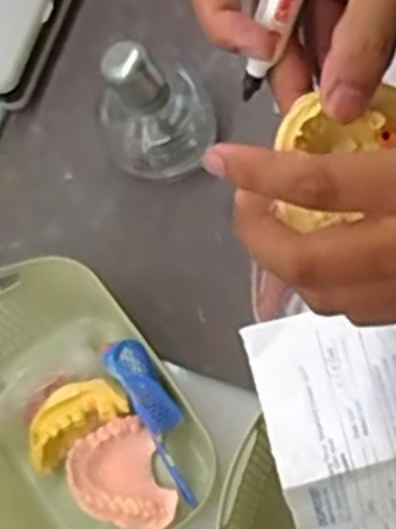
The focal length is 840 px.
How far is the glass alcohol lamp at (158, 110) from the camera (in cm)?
53.5
